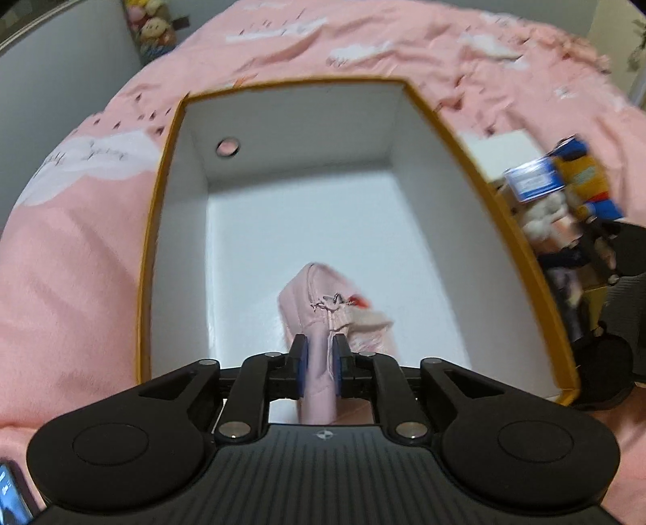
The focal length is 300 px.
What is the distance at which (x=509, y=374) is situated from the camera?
0.168 meters

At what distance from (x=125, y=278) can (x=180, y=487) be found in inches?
7.72

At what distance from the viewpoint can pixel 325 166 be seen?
0.325 meters

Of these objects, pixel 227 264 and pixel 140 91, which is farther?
pixel 140 91

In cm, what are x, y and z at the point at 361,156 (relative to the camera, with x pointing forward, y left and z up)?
(32.4, -4.6, 13.1)

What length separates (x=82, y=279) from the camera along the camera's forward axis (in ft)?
0.500

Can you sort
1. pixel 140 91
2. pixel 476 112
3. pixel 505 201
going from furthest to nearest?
pixel 140 91
pixel 476 112
pixel 505 201

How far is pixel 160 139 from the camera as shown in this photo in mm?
303

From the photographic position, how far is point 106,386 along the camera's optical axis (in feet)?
0.444

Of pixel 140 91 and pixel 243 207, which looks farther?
pixel 140 91

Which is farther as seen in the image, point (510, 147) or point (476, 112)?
point (476, 112)

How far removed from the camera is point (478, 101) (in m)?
0.381

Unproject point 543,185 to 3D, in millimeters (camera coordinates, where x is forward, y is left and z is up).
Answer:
(225, -216, 83)

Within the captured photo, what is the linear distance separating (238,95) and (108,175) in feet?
0.469

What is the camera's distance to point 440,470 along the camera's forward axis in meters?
0.044

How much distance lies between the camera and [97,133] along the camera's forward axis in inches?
11.41

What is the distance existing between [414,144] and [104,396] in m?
0.315

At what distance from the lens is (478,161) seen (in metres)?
0.281

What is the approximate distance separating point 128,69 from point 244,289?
2.006 m

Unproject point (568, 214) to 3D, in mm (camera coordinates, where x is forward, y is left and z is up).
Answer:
(218, -243, 56)

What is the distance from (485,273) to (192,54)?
2.122 ft

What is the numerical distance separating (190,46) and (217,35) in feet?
0.253

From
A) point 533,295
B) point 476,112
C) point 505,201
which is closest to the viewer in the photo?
point 533,295
